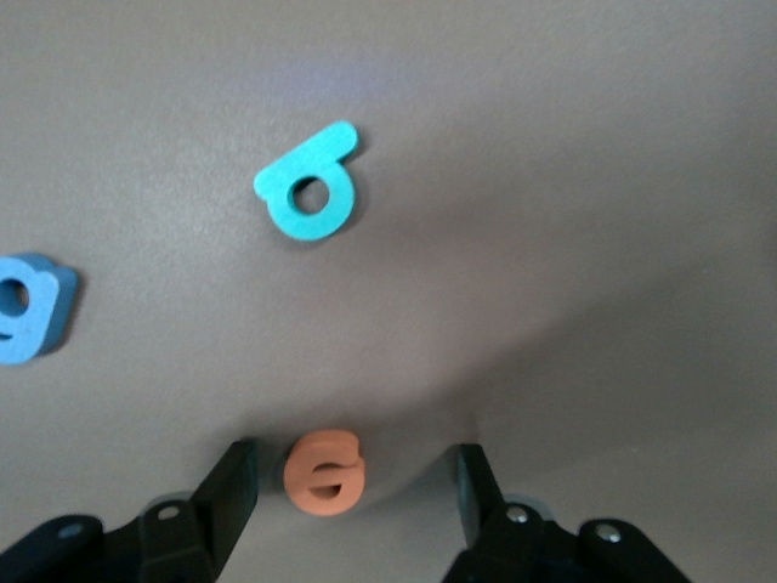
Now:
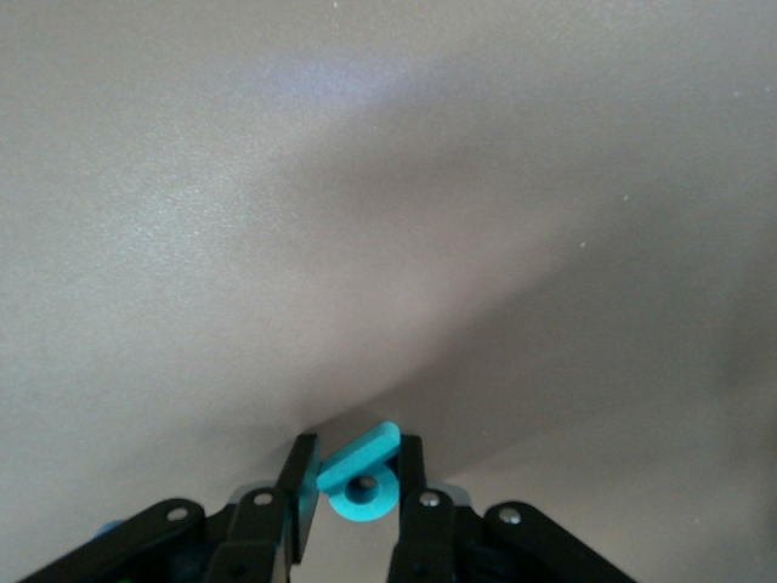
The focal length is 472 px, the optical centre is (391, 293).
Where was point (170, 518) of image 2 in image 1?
on the gripper
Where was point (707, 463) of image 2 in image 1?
[717, 197]
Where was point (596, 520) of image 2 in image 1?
[587, 270]
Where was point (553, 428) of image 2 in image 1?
[534, 142]
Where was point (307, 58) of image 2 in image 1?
out of view
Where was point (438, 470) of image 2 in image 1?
[400, 195]
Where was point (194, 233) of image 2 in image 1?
out of view
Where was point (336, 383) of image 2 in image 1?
[282, 77]
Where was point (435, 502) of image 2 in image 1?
on the gripper
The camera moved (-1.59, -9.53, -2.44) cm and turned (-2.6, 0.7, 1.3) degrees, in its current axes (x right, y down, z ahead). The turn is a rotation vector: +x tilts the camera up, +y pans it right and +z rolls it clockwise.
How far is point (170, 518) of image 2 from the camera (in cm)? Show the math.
In image 1: it moves with the camera, so can't triangulate
Depth by eye ≈ 10.7 cm
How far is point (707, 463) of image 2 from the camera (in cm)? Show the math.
In image 1: (717, 197)
Lens distortion: small
With the camera's turn undone = (717, 197) rotated by (2.6, -0.7, -1.3) degrees = (709, 168)
Parallax in y = 168 - 463 = -295 px
Pixels from centre = 168 - 293 = -125 px
Depth = (focal length · move down - pixels from centre · move ahead) / parallax = (472 · (-9.53) - (-125) · (-2.44)) / (-295) = (-4498.16 - 305) / (-295) = -4803.16 / (-295) = 16.3 cm
